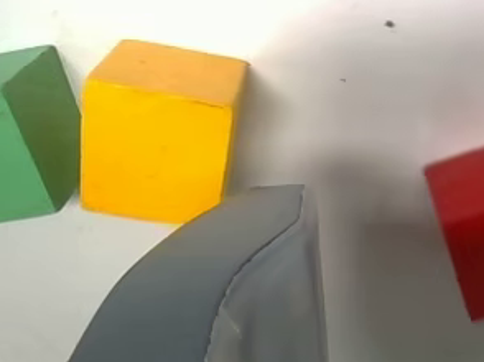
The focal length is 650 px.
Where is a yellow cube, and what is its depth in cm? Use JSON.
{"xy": [160, 102], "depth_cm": 16.8}
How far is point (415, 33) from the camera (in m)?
0.195
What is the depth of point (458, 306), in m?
0.253
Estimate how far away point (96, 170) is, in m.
0.178
